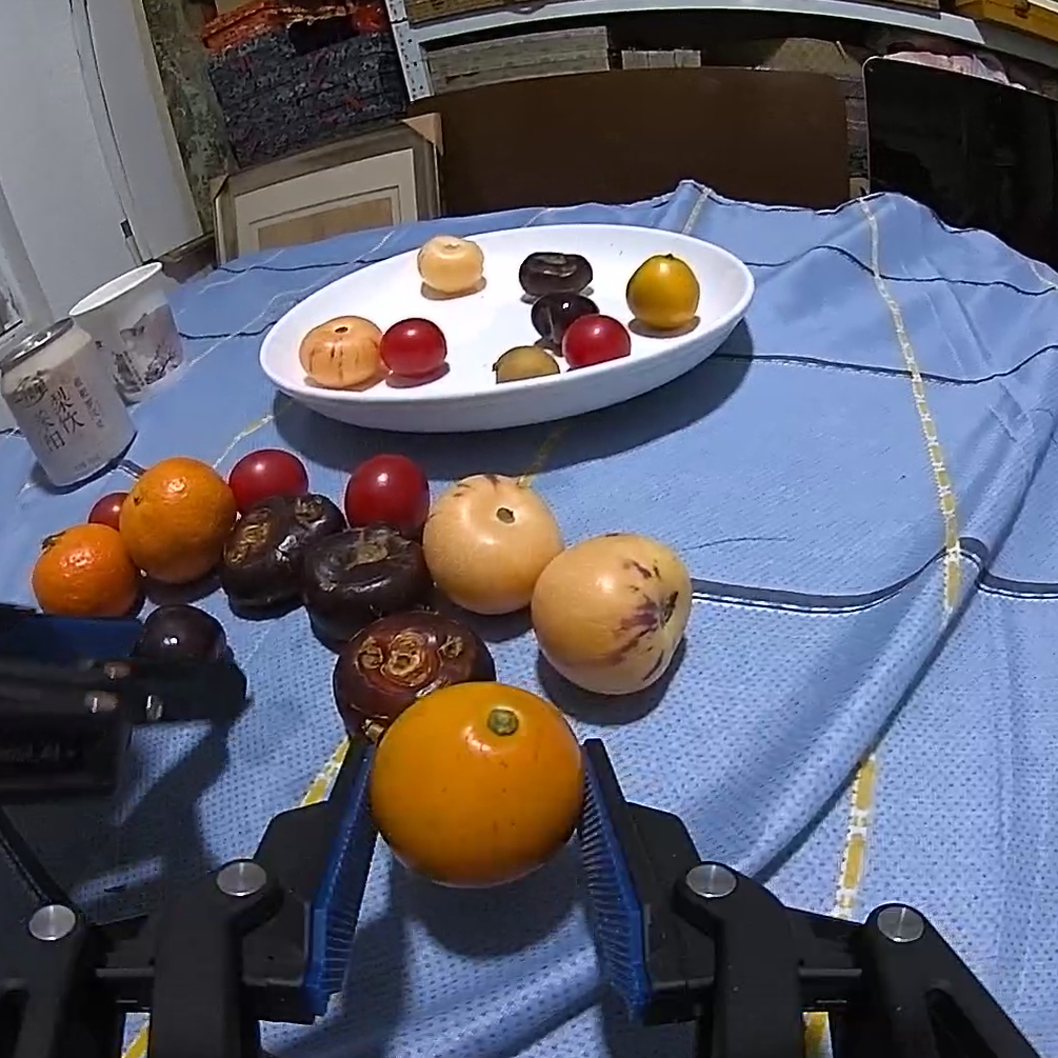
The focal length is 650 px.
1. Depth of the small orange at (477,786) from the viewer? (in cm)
~9.6 cm.
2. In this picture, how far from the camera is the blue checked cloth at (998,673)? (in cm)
~13.7 cm.
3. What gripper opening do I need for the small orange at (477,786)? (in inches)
~1.4 in.
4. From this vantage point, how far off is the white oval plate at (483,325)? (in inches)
~13.5 in.
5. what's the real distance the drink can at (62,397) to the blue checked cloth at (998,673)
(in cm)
~42.8 cm.
